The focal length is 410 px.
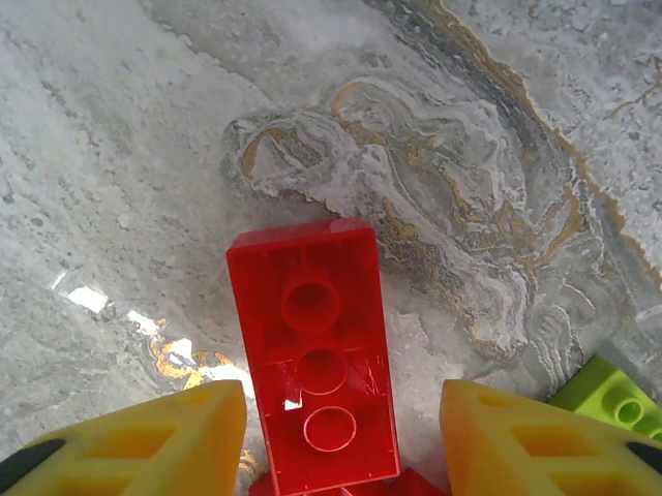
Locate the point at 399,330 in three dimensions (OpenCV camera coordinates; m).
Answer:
(0.019, 0.024, 0.118)

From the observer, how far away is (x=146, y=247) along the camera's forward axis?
0.346 ft

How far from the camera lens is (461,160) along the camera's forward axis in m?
0.11

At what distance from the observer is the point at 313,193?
10.7cm

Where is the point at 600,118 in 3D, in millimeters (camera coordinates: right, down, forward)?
(73, -36, 110)

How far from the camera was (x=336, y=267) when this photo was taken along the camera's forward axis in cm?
9.3

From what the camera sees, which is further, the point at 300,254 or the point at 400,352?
the point at 400,352

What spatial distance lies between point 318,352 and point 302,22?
3.13 inches

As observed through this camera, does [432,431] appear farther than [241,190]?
Yes

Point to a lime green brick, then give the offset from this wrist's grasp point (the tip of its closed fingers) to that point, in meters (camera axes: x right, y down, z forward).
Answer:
(609, 398), offset (0.080, 0.010, 0.027)

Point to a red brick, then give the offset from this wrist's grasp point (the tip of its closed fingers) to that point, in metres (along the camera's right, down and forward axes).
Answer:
[313,352], offset (-0.007, -0.010, 0.003)

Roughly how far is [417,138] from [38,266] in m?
0.10

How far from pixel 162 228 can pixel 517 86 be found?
100 mm

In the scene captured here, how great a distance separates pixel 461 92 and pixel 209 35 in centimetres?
6.4

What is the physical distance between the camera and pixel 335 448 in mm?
100

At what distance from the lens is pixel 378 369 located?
10.0 cm

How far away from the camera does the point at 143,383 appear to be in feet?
0.37

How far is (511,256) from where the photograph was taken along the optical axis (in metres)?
0.12
